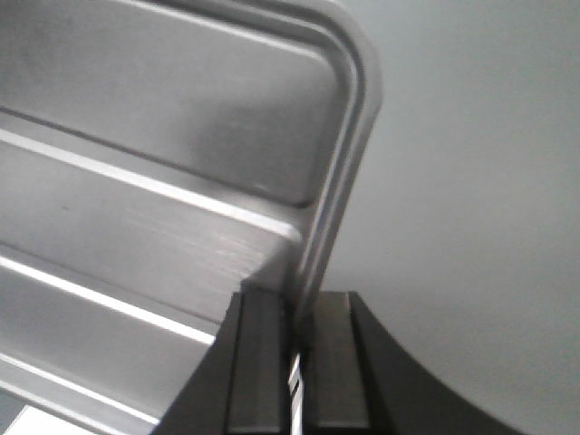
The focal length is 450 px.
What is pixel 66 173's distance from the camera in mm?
129

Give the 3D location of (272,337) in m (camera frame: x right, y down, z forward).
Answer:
(-0.003, 0.027, 0.089)

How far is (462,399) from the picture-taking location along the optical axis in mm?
70

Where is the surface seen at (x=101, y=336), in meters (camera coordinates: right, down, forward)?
(-0.057, 0.041, 0.137)

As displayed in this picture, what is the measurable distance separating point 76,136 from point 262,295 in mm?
72

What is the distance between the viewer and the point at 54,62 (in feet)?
0.42

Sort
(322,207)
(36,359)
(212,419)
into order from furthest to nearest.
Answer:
1. (36,359)
2. (322,207)
3. (212,419)

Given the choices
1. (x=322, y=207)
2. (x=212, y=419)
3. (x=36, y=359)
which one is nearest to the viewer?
(x=212, y=419)

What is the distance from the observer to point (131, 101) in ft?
0.40

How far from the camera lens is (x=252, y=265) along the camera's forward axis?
4.63 inches

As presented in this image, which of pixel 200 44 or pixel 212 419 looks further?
pixel 200 44

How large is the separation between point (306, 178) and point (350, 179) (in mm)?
13

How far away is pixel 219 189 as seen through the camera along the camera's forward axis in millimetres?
119

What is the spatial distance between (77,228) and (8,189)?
0.080ft

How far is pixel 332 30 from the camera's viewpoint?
10.1cm

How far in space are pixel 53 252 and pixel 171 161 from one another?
0.167 feet

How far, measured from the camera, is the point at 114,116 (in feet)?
0.41

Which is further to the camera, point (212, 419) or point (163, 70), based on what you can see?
point (163, 70)

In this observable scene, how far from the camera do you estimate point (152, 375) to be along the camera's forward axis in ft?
0.45

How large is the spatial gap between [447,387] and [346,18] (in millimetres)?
77

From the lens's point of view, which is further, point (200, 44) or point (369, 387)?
point (200, 44)

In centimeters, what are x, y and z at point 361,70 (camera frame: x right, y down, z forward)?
(1.6, -3.0, 10.1)
